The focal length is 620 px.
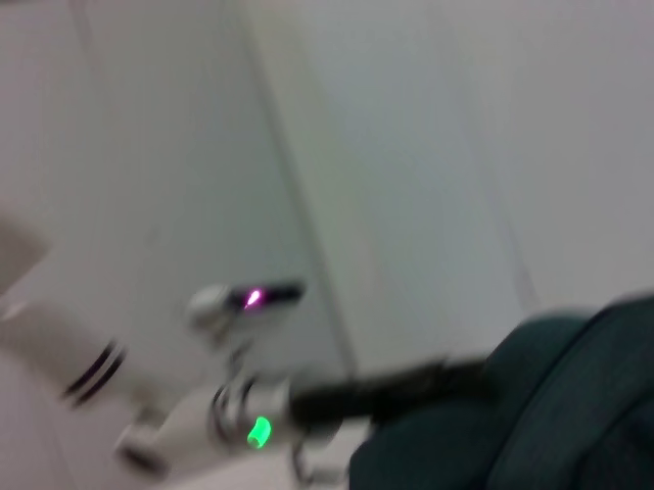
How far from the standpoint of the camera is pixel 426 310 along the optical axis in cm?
100.4

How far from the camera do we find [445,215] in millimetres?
852

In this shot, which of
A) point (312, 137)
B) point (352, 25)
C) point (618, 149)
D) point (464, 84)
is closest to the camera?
point (618, 149)

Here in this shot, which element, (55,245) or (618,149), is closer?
(618,149)

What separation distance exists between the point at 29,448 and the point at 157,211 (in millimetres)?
567

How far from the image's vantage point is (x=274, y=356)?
4.533 feet

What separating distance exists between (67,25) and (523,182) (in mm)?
1026

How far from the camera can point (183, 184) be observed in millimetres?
1337

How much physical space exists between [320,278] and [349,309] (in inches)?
5.07

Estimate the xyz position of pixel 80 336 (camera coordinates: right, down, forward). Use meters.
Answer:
(-0.212, 0.075, 0.522)

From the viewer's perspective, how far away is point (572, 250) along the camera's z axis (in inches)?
25.57

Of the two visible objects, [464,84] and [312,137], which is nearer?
[464,84]

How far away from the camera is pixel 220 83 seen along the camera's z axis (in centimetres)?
135.8

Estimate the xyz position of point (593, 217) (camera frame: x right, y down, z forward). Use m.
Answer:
(0.254, -0.028, 0.610)

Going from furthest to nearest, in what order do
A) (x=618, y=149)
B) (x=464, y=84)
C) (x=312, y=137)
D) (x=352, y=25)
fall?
(x=312, y=137) → (x=352, y=25) → (x=464, y=84) → (x=618, y=149)

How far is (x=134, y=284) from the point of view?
1.302 metres

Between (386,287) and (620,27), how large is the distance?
656mm

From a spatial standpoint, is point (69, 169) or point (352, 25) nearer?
point (352, 25)

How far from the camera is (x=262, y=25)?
125.6 cm

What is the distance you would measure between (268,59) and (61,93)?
423mm

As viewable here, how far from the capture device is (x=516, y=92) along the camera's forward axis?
0.658m

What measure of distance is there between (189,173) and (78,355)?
2.862 feet

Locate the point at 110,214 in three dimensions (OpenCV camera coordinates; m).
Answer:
(-0.464, -0.067, 1.295)
